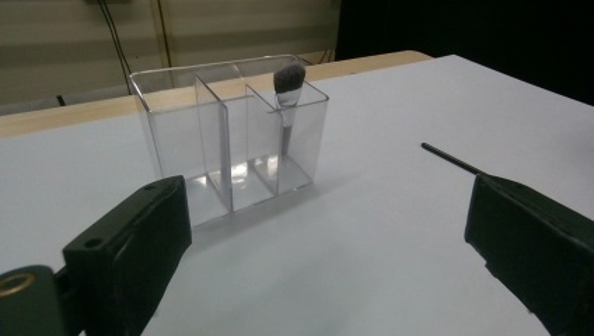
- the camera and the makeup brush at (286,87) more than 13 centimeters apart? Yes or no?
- Yes.
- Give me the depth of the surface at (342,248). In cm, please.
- 23.0 centimeters.
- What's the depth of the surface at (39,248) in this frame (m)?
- 0.205 meters.
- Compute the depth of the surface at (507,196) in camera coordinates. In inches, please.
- 3.0 inches.
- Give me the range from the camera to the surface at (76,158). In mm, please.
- 279 millimeters.
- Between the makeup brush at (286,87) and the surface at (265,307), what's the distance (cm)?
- 13.9 centimeters.
